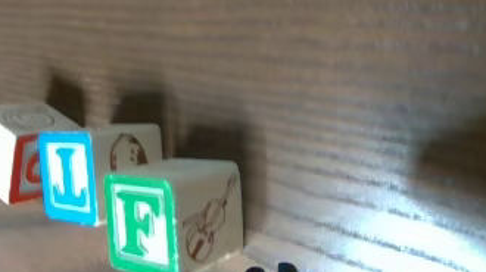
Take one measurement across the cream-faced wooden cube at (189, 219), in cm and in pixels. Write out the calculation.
Physical size ≈ 4.1 cm
Endpoints: (108, 226), (242, 216)
Size in pixels = √((242 - 108)² + (226 - 216)²) = 134 px
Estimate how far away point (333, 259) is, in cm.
13.7
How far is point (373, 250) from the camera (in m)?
0.13
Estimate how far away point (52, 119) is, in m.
0.20
